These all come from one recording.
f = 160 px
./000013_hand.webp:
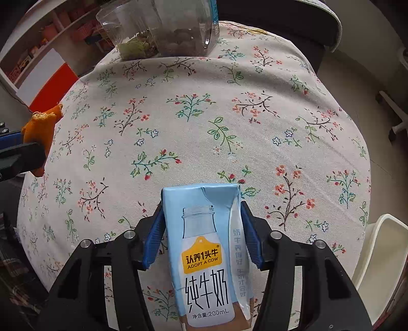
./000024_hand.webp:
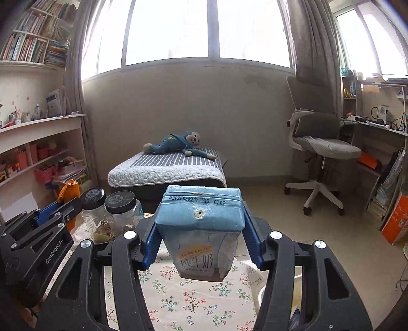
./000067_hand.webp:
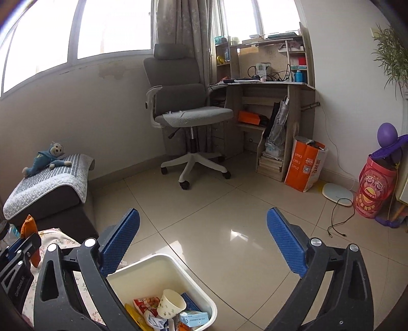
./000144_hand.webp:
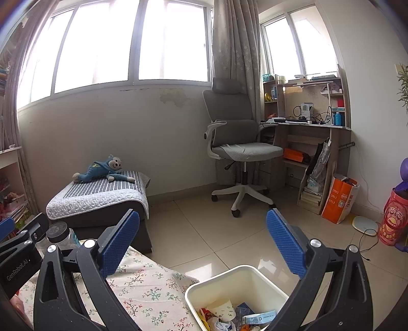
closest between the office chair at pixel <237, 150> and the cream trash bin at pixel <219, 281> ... The cream trash bin
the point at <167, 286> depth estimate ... 328 mm
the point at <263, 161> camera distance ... 1491 mm
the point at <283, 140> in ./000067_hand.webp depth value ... 944 mm
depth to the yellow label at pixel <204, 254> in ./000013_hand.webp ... 80 mm
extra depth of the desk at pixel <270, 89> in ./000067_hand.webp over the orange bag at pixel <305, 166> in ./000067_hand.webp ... 304 mm
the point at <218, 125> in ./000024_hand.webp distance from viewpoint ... 1199 mm
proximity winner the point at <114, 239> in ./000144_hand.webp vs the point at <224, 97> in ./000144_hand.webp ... The point at <114, 239> in ./000144_hand.webp
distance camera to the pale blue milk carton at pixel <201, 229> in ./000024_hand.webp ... 80 mm
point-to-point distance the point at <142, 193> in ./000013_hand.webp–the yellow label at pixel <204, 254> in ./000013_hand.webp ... 87 mm
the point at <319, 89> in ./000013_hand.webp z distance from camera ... 190 mm
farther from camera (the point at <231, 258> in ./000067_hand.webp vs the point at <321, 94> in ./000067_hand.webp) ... The point at <321, 94> in ./000067_hand.webp
